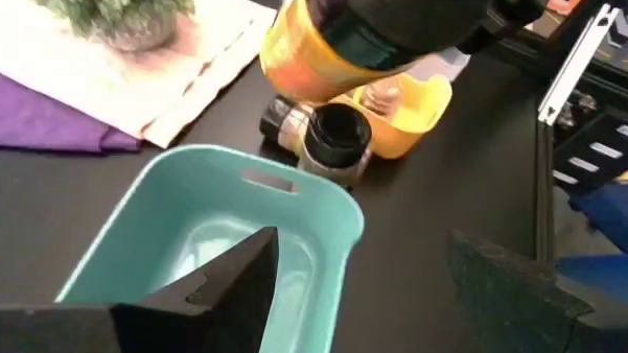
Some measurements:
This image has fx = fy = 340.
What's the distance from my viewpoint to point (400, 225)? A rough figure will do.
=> 32 cm.
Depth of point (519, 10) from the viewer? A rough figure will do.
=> 18 cm.
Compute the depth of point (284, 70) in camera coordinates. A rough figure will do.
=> 16 cm.
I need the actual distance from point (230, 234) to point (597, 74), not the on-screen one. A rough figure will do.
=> 58 cm.
